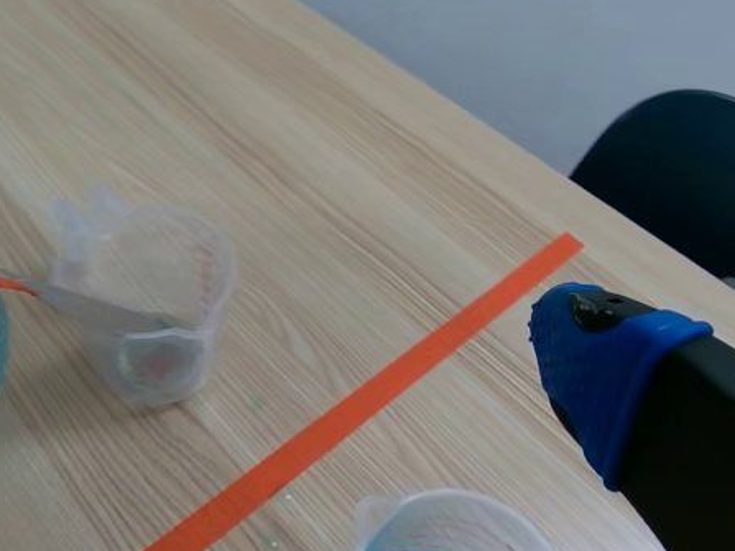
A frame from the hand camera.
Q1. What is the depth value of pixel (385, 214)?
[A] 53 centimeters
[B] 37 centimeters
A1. A

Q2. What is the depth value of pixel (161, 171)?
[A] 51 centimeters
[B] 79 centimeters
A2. A

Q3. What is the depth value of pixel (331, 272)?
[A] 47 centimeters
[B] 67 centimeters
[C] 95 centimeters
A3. A

